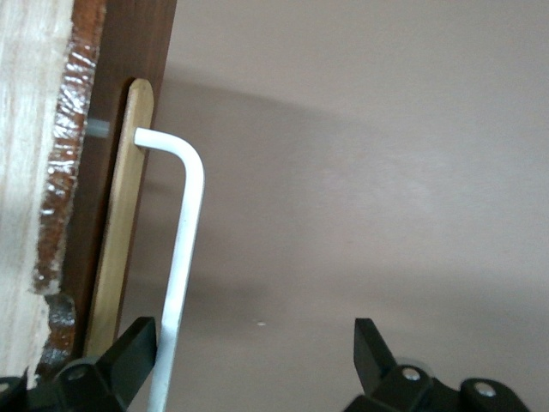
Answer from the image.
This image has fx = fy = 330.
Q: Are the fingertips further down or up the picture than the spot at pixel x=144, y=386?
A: up
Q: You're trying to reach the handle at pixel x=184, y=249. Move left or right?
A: left
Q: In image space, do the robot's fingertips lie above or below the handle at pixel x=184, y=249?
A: below
